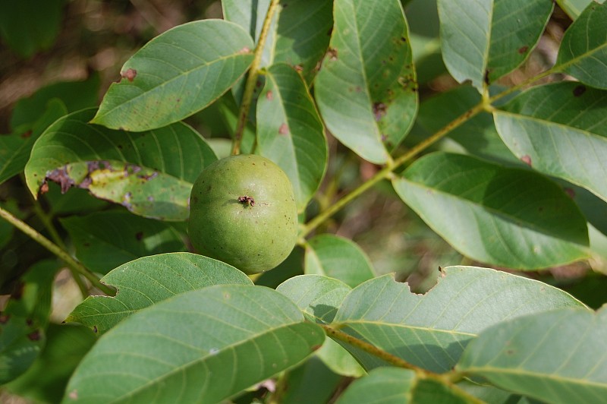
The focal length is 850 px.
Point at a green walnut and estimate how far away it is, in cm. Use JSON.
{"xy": [243, 213], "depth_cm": 32.2}
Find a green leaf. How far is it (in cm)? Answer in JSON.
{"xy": [439, 312], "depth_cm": 31.2}
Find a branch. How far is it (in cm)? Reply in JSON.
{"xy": [388, 170], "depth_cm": 39.7}
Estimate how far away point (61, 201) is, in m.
0.445
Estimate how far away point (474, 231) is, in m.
0.390
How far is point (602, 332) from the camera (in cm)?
27.7
